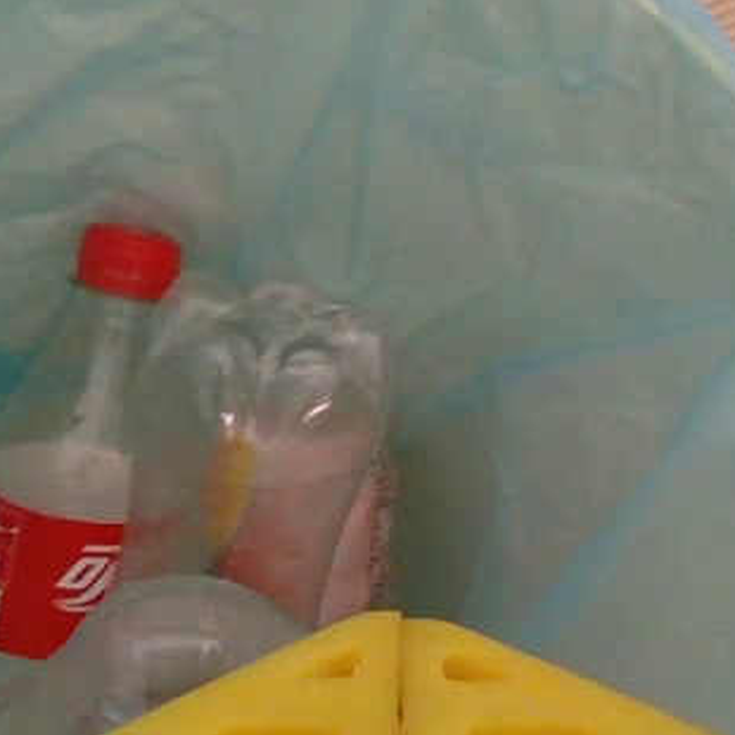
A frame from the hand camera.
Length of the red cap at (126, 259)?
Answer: Approximately 3.0 cm.
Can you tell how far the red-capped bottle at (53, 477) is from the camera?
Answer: Roughly 27.4 cm from the viewpoint.
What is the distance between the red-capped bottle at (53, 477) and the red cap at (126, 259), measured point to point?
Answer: About 6.8 cm.
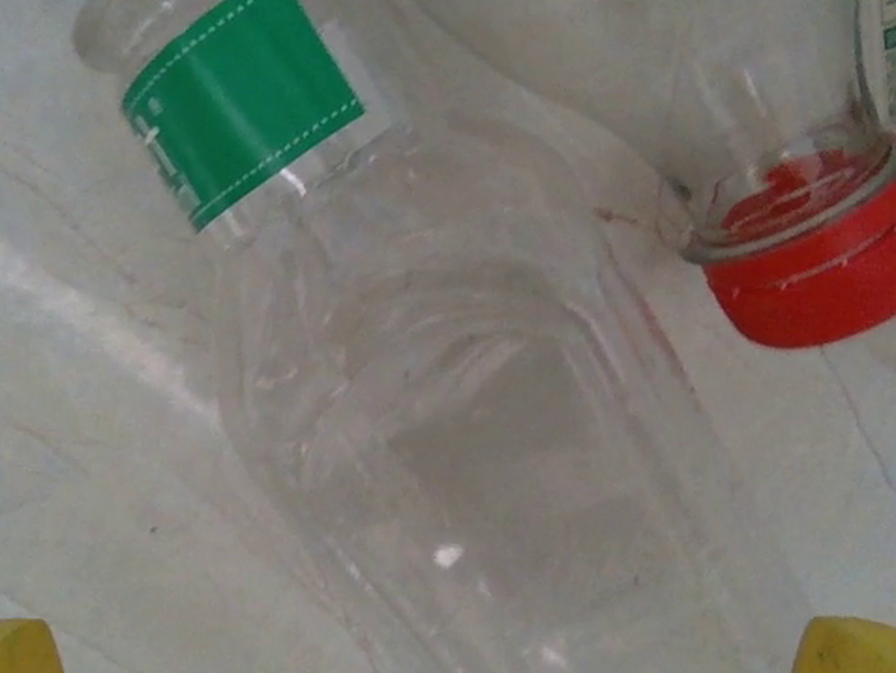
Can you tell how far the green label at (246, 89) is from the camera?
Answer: Roughly 8.4 cm from the viewpoint.
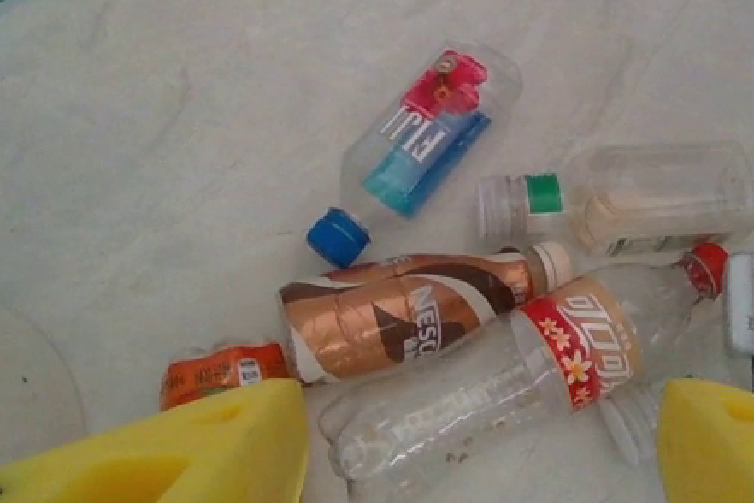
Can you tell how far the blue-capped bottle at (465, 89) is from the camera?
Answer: Roughly 40.1 cm from the viewpoint.
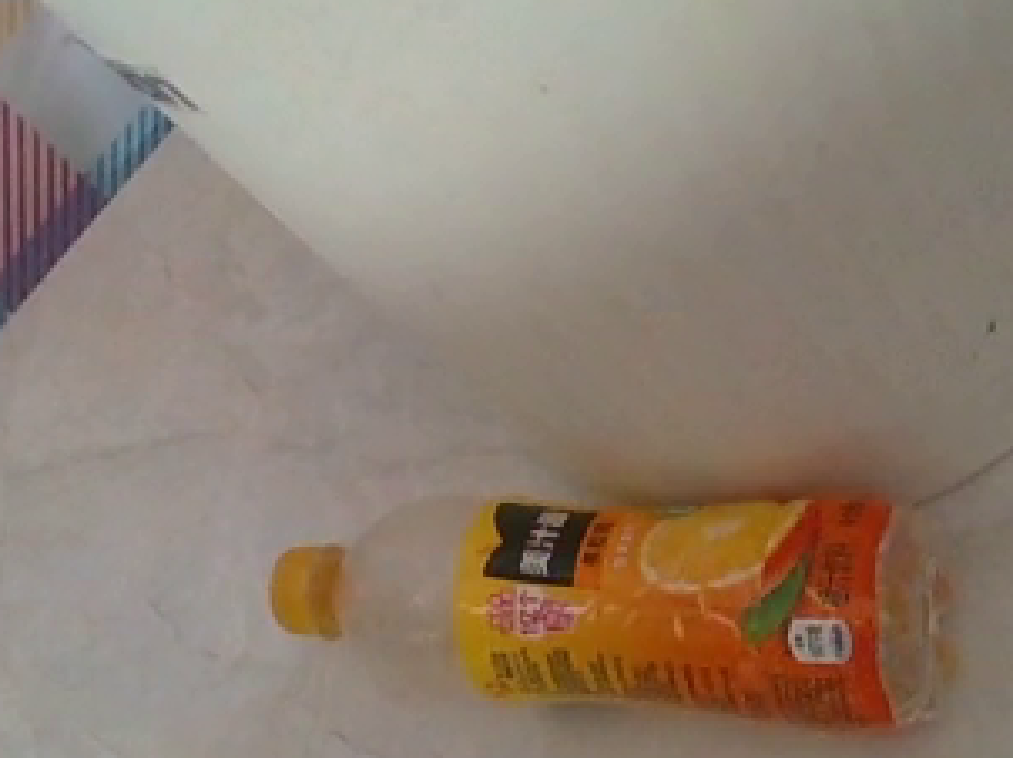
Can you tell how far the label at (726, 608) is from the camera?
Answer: Roughly 33.7 cm from the viewpoint.
